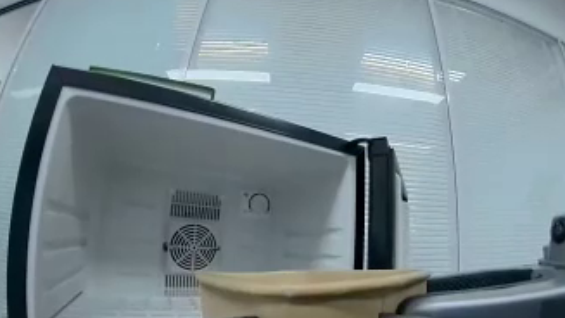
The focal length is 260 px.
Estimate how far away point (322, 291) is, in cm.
9.1
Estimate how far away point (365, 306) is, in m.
0.10
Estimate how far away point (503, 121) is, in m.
1.05
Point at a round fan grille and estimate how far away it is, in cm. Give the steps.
Location: (192, 249)
Edge pixels: (171, 257), (213, 236)
Size in pixels = √((213 − 171)² + (257 − 236)²) = 47 px
Actual size ≈ 8.2 cm
Distance from the camera = focal length × actual size ÷ size in pixels = 260 × 8.2 ÷ 47 = 45.4 cm
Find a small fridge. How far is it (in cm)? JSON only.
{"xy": [146, 184], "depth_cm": 40.3}
